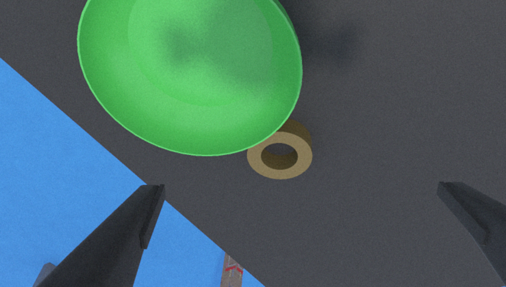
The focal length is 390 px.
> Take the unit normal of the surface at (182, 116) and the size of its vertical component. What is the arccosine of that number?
46 deg.
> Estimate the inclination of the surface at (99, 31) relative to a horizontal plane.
59 deg.
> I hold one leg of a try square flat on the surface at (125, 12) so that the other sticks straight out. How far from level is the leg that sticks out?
51 deg.
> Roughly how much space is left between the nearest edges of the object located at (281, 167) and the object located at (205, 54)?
16mm.
